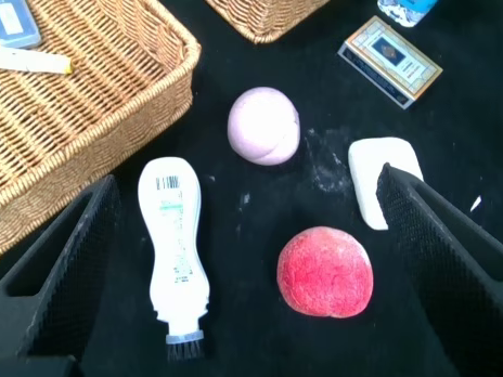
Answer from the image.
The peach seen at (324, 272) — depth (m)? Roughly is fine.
Estimated at 0.23 meters.
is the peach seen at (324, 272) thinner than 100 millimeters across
Yes.
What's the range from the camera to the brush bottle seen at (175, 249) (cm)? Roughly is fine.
25 centimeters.
